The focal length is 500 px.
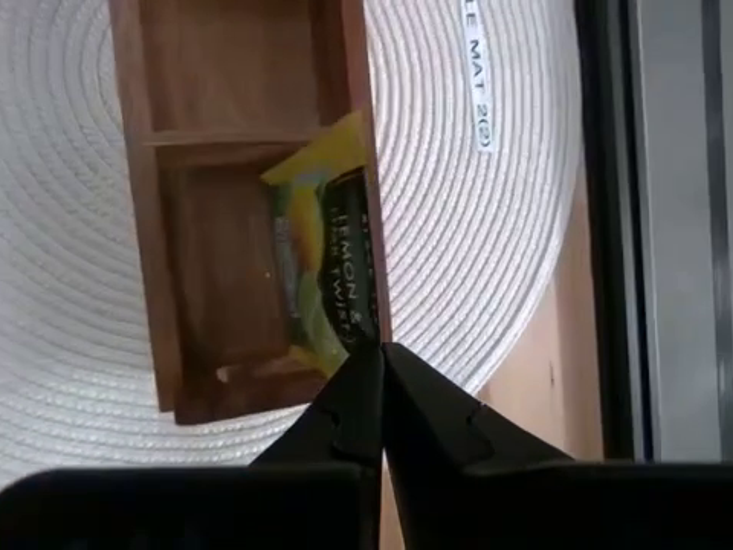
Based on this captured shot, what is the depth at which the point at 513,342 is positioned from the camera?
0.830 feet

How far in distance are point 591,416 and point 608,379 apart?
0.022m

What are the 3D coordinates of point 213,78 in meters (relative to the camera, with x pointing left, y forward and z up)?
(0.058, 0.187, 0.075)

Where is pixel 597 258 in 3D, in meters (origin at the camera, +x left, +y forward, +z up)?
(-0.123, 0.272, 0.009)

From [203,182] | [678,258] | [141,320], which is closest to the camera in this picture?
[203,182]

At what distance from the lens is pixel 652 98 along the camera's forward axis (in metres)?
0.284

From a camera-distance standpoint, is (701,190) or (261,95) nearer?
(261,95)

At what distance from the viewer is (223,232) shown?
166 mm

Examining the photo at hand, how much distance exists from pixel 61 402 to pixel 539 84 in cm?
25.5

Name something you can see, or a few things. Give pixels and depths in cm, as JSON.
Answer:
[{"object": "green-yellow tea sachet", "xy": [319, 262], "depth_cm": 14.3}]

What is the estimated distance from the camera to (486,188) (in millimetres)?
242

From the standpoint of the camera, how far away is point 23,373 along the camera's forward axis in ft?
0.571

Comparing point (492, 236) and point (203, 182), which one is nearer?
point (203, 182)

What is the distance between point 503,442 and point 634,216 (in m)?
0.241

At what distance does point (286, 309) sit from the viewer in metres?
0.169

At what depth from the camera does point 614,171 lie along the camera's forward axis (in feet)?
0.857

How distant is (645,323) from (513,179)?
4.17 inches

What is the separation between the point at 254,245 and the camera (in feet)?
0.556
